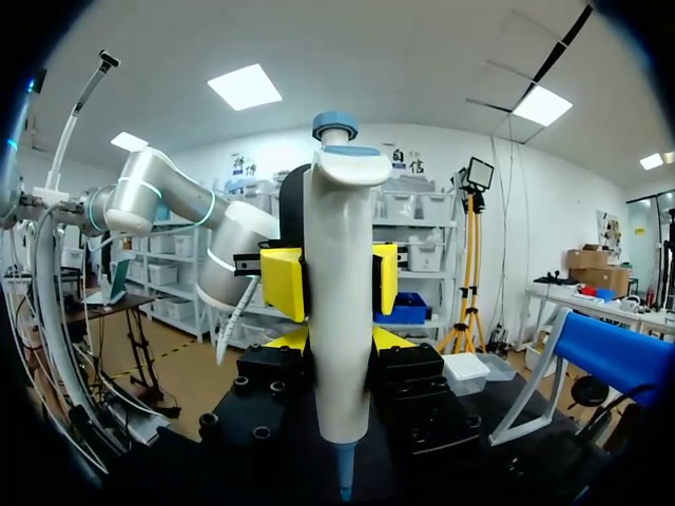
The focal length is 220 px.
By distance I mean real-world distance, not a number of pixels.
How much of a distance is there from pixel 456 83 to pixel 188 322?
3.891m

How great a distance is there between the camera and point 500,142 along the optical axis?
2.102m

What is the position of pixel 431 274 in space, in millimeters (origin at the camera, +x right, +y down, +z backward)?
(708, 220, -1649)

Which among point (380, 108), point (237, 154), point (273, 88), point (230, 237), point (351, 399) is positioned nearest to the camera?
point (351, 399)

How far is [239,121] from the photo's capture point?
2.243m

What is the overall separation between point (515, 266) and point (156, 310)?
4.668m

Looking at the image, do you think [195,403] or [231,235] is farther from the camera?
[195,403]

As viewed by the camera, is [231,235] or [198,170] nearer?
[231,235]

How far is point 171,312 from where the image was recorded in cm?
214.3

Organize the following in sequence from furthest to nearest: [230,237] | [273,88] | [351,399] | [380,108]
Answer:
1. [380,108]
2. [273,88]
3. [230,237]
4. [351,399]

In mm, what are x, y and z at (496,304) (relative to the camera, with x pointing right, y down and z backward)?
(1778, 663, -2058)

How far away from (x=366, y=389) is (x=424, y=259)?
169.9 centimetres

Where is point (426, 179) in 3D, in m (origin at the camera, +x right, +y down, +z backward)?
(0.918, -0.727, -2.222)

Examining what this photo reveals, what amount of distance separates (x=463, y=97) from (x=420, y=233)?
1492mm

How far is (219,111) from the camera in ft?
6.361

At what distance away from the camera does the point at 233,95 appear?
65.58 inches

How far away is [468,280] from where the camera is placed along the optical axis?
150.9 centimetres

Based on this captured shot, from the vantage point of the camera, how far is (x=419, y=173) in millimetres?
2243

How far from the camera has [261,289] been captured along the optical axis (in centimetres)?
192.4

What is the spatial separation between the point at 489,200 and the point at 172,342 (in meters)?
3.952

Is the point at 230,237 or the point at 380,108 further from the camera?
the point at 380,108

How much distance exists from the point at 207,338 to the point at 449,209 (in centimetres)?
286.1

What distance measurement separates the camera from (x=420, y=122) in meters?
2.216
